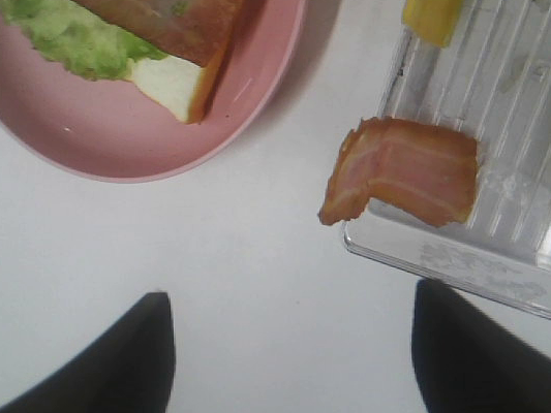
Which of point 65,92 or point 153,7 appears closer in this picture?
point 153,7

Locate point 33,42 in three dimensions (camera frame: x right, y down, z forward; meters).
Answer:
(-0.131, -0.089, 0.282)

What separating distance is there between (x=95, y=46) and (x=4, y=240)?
153 mm

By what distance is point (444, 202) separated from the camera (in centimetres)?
26.2

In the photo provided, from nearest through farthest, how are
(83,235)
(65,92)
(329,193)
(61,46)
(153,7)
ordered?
(329,193), (153,7), (61,46), (65,92), (83,235)

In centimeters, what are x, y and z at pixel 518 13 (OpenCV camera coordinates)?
(11.6, -9.2, 24.5)

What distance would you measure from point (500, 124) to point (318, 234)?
11.1 cm

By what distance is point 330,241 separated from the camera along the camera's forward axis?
292 mm

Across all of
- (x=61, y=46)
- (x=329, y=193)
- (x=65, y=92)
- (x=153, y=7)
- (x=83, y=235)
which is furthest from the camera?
(x=83, y=235)

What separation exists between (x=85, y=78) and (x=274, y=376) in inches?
8.25

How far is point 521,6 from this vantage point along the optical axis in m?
0.244

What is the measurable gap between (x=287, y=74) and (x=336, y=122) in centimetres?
3.7

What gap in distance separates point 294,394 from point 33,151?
8.18 inches

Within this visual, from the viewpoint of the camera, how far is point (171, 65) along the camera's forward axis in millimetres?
267

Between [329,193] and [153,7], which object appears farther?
[153,7]

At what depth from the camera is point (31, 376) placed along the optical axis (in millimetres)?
366

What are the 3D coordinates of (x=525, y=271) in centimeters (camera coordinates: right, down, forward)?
(12.9, 3.3, 26.9)

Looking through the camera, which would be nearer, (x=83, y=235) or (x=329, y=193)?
(x=329, y=193)

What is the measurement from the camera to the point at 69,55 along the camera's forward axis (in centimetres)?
28.0

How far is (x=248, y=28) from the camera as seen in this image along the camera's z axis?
272mm

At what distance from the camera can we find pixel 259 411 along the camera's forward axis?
1.070ft

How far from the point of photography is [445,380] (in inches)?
4.01

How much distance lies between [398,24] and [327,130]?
65mm
